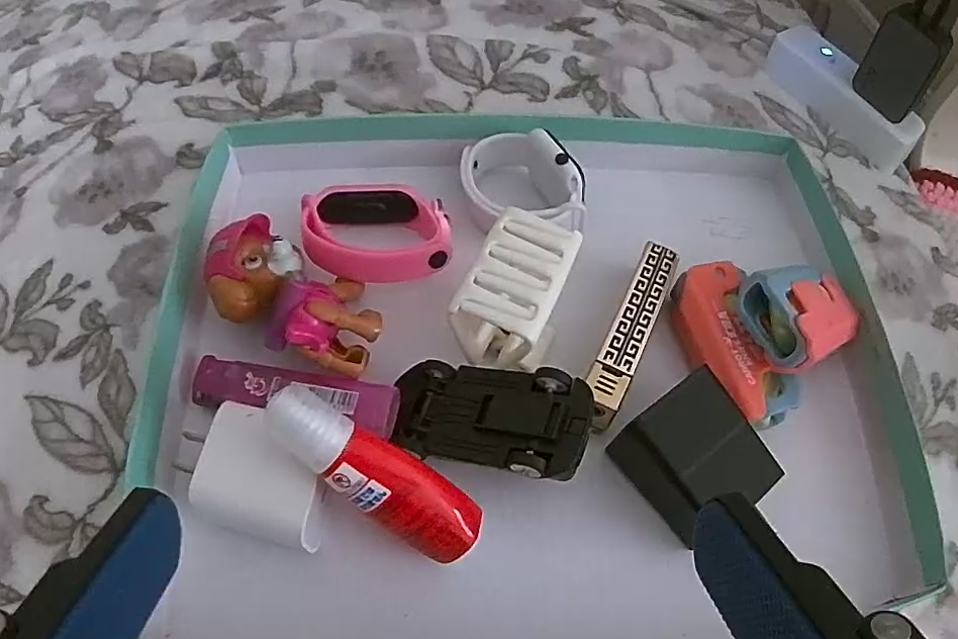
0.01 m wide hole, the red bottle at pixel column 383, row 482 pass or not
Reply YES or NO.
NO
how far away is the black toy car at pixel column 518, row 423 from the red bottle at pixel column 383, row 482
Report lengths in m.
0.046 m
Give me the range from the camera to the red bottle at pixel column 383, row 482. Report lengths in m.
0.178 m
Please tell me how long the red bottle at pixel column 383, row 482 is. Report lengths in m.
0.076 m
